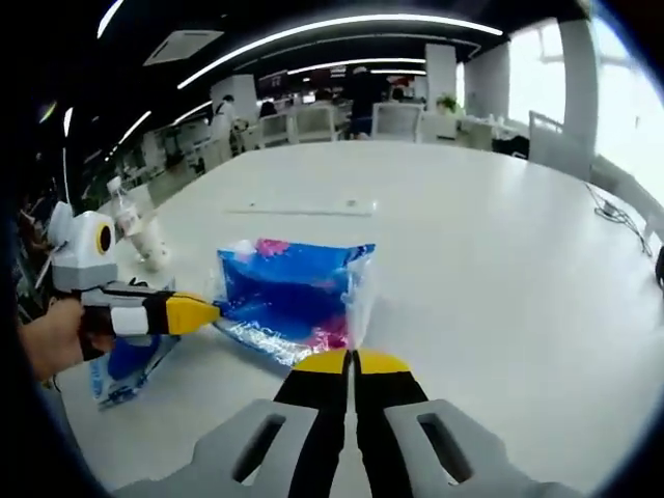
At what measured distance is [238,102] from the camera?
136.38 inches

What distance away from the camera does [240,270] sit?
0.543 ft

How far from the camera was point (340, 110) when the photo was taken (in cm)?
211.7

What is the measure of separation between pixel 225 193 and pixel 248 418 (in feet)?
1.843

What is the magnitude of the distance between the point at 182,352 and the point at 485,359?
28.4 centimetres

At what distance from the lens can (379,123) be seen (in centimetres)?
162.7

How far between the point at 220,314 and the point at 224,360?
0.145 ft

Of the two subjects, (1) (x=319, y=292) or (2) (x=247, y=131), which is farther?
(2) (x=247, y=131)

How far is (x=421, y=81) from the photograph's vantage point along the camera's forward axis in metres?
3.717

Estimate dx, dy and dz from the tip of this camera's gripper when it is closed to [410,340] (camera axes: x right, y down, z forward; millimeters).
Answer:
(41, 18, 38)

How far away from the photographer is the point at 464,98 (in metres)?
3.652

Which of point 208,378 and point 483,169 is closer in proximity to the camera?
point 208,378

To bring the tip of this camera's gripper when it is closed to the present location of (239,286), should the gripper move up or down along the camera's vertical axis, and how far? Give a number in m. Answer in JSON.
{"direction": "up", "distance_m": 0.026}

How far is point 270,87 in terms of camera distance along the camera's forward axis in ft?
8.291

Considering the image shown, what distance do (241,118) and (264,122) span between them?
89.5 centimetres

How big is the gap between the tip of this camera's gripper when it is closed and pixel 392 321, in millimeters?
62

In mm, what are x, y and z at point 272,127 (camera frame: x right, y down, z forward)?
(-950, -1595, 2365)

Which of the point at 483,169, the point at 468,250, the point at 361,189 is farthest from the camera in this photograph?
the point at 483,169

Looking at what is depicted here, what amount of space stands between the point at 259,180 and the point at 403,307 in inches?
19.46

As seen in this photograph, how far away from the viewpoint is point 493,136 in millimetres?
2053

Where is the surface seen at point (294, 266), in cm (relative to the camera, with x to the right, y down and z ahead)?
(-4.0, 1.1, 16.4)

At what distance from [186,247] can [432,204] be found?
42.9 cm

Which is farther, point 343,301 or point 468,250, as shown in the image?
point 468,250

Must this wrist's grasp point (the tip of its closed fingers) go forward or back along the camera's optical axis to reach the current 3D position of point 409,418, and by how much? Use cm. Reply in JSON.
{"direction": "back", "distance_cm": 7.9}

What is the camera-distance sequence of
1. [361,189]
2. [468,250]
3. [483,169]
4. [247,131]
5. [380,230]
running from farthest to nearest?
[247,131]
[483,169]
[361,189]
[380,230]
[468,250]

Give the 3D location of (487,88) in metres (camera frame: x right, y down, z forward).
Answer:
(2.874, -3.340, 2.833)

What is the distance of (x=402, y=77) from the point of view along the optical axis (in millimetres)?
3733
